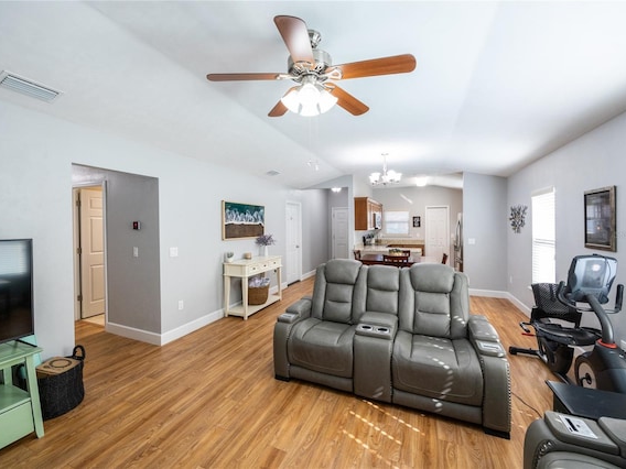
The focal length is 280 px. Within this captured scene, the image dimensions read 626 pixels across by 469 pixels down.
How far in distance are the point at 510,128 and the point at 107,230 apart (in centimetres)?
523

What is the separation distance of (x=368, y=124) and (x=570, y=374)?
3.39m

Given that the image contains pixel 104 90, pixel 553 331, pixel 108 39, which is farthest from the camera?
pixel 553 331

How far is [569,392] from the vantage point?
167 centimetres

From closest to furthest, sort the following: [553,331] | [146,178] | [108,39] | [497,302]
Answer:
[108,39]
[553,331]
[146,178]
[497,302]

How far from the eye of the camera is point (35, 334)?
7.71 ft

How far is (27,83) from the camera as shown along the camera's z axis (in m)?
1.99

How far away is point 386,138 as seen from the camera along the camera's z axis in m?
4.00

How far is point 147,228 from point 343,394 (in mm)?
3005

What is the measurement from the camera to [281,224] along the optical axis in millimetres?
6273

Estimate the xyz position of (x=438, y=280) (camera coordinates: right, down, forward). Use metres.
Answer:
(1.22, 0.45, 2.82)

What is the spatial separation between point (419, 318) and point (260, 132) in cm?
294

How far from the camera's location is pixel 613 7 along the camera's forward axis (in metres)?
1.48

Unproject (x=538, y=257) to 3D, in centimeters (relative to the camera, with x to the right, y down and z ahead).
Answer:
(342, 34, 445)

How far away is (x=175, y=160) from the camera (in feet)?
12.1

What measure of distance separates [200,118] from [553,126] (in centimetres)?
370

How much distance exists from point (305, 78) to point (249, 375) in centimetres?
271

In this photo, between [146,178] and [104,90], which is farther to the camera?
[146,178]

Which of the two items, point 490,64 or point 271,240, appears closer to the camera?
point 490,64

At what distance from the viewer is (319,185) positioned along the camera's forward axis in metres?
6.91

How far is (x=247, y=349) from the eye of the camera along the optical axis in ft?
11.3

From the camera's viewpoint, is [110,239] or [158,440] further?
[110,239]

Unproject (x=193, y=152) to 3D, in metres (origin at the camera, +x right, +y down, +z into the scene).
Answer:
(-1.64, -1.12, 3.79)
